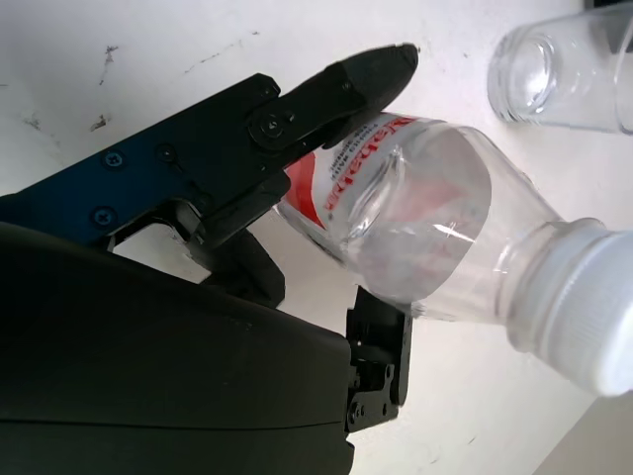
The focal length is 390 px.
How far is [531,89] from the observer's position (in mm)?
259

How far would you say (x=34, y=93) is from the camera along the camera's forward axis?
0.528ft

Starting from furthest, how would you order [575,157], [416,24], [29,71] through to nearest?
1. [575,157]
2. [416,24]
3. [29,71]

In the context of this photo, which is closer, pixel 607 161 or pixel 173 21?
pixel 173 21

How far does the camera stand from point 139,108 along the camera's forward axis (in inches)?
7.08

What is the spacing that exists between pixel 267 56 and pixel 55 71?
0.311ft

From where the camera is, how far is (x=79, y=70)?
166 mm

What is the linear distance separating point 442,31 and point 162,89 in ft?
0.56

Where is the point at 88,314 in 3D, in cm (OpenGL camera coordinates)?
(-3.1, -1.0, -5.0)

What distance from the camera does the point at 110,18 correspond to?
166mm

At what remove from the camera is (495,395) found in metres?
0.38

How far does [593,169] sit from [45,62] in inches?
16.07

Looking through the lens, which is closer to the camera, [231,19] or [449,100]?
[231,19]

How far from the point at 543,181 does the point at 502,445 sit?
0.29m

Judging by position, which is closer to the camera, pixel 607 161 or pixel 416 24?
pixel 416 24

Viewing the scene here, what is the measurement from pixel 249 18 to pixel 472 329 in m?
0.29

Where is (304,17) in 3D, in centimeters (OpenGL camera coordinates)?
(-1.1, 11.5, -20.1)

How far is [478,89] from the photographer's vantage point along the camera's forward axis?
0.872 feet

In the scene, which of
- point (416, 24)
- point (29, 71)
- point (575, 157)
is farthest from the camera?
point (575, 157)

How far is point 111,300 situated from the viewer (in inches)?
2.07

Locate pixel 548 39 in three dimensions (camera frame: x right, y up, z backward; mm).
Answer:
(143, 128, -246)

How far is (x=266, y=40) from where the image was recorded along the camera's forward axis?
0.20m

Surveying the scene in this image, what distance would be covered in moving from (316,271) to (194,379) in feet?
0.63
